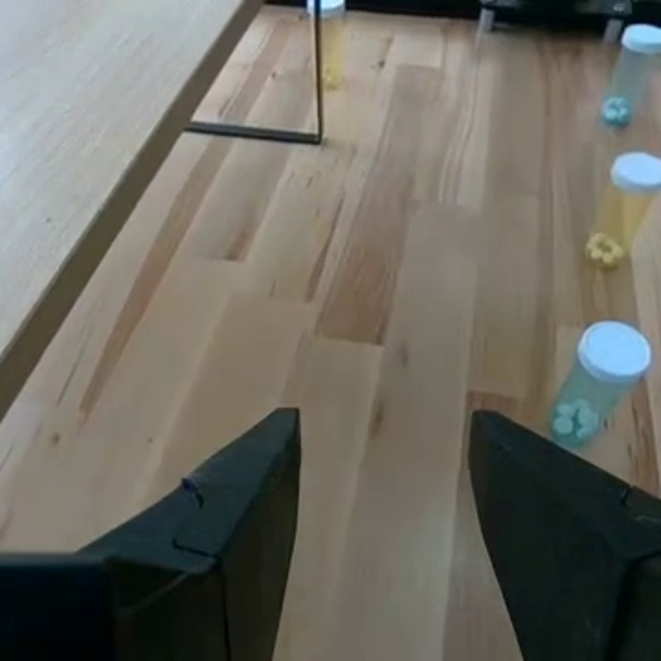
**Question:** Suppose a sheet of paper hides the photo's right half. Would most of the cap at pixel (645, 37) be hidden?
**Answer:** yes

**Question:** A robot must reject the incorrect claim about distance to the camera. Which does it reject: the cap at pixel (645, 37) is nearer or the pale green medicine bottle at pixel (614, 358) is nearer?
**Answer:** the cap is nearer

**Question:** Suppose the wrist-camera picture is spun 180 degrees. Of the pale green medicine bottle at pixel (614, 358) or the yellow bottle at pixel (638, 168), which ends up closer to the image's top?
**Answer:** the pale green medicine bottle

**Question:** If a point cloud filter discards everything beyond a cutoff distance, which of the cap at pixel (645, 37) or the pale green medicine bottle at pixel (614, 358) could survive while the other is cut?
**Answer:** the pale green medicine bottle

